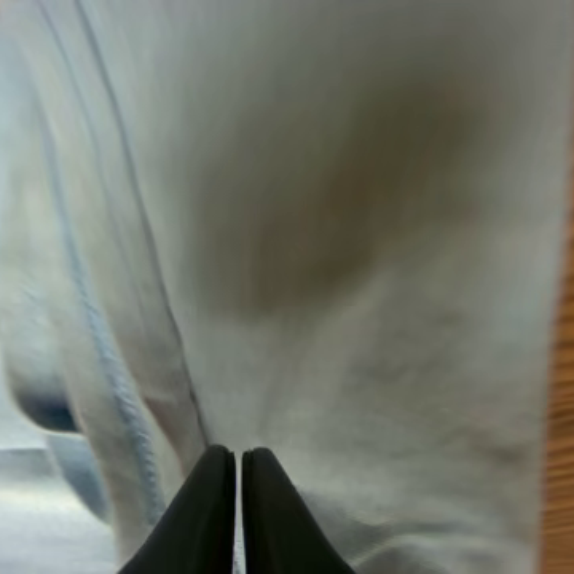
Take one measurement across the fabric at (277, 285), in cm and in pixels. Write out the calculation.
True span ≈ 14.7 cm
Edge pixels: (4, 284), (557, 287)
Apparent span = √((557 - 4)² + (287 - 284)²) = 553 px
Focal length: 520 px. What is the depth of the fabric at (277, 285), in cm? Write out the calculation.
Depth = focal length × true span / apparent span = 520 × 14.7 / 553 = 13.8 cm
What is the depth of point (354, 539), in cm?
16.4
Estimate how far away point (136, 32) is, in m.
0.117
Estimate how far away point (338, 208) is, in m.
0.126
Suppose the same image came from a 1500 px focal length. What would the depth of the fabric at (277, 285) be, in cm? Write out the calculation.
Depth = focal length × true span / apparent span = 1500 × 14.7 / 553 = 39.9 cm
